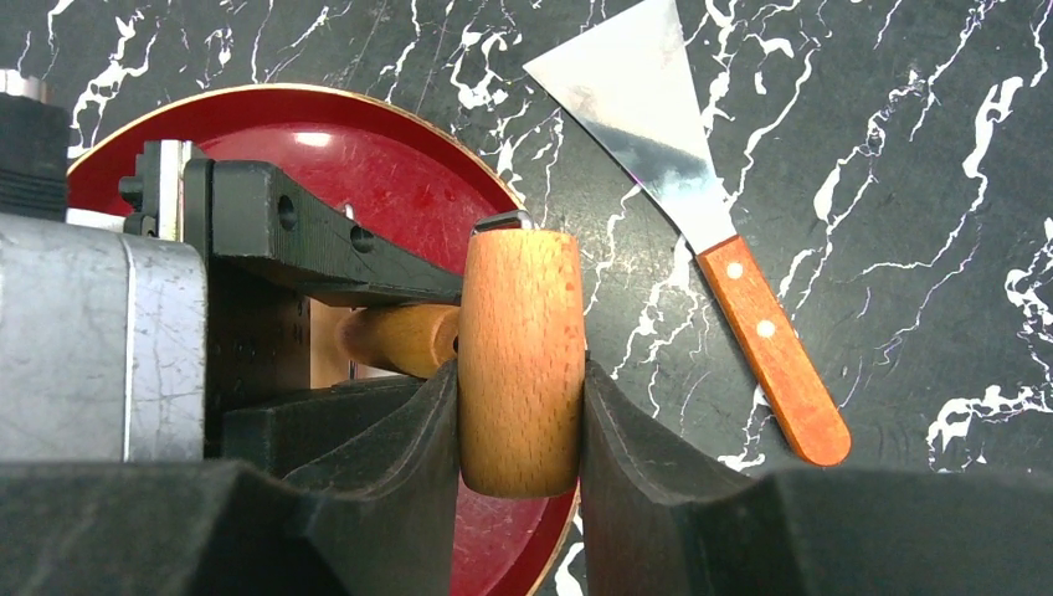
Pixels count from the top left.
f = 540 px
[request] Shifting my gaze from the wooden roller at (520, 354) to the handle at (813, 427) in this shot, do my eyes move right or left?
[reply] right
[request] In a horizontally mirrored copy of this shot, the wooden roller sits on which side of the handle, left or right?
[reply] right
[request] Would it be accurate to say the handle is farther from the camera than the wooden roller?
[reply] yes
